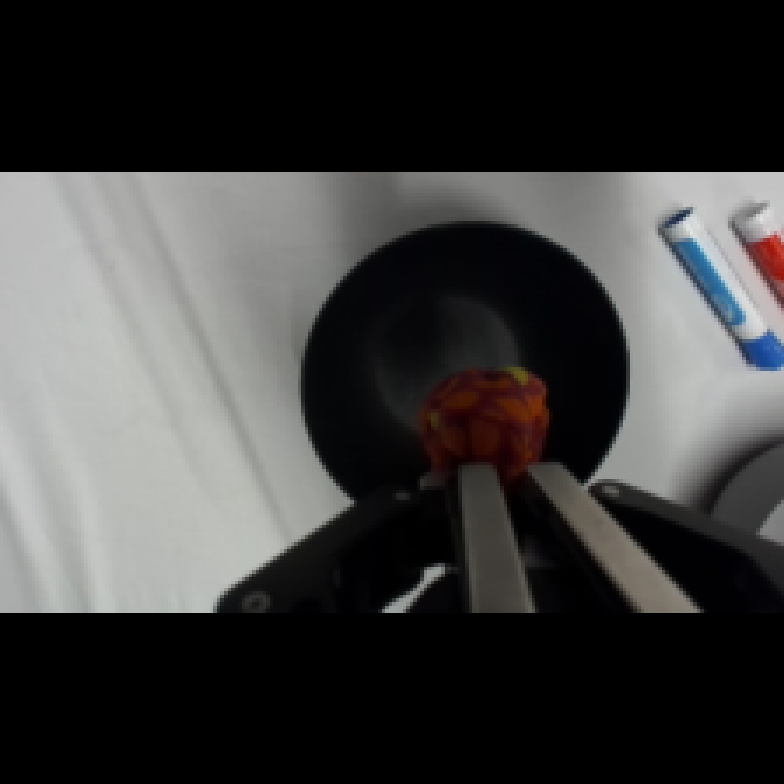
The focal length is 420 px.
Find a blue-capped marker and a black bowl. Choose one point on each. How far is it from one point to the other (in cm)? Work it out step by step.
Blue-capped marker: pixel (687, 236), depth ≈ 25.0 cm
Black bowl: pixel (435, 302), depth ≈ 26.8 cm
Offset across the image ≈ 15.2 cm
Depth offset = 26.8 − 25.0 = 1.8 cm
Distance = √(offset across the image² + depth offset²) = √(15.2² + 1.8²) = 15.3 cm
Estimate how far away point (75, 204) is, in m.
0.253
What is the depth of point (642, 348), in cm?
28.1
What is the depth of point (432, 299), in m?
0.267
